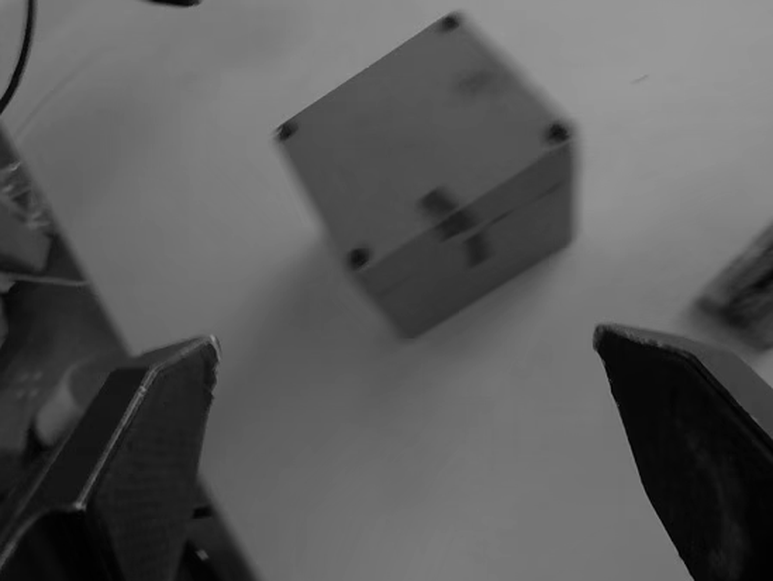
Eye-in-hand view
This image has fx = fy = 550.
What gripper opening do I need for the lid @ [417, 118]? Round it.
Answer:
I'd estimate 7 cm.
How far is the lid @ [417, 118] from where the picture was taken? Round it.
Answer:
Its depth is about 17 cm.
